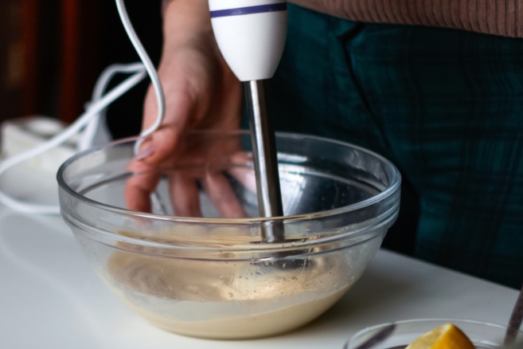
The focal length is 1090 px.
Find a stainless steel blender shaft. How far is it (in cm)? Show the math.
Location: (263, 158)
Endpoints: (254, 80), (275, 240)
Apparent size = sqrt((275 - 254)^2 + (240 - 80)^2) = 161 px
Actual size ≈ 10.8 cm
Distance = focal length * actual size / apparent size = 1090 * 10.8 / 161 = 73.1 cm
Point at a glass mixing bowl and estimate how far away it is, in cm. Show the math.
Location: (224, 229)
Endpoints: (74, 229), (394, 220)
Apparent size = sqrt((394 - 74)^2 + (229 - 220)^2) = 320 px
Actual size ≈ 21.6 cm
Distance = focal length * actual size / apparent size = 1090 * 21.6 / 320 = 73.6 cm
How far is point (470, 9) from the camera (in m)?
0.862
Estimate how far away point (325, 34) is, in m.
1.020
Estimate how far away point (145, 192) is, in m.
0.904
